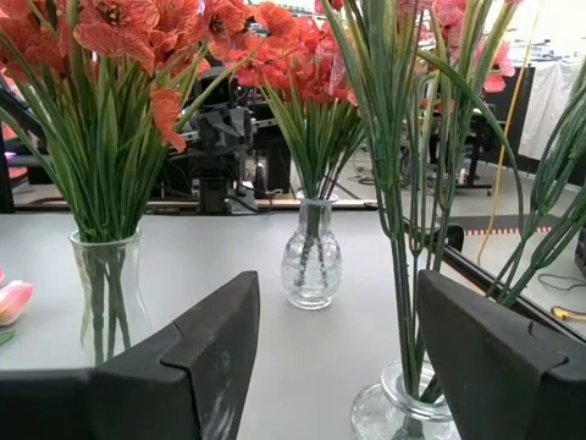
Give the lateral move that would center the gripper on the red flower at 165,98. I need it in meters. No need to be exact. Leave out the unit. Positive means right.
-0.08
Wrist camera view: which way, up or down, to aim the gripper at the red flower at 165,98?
up
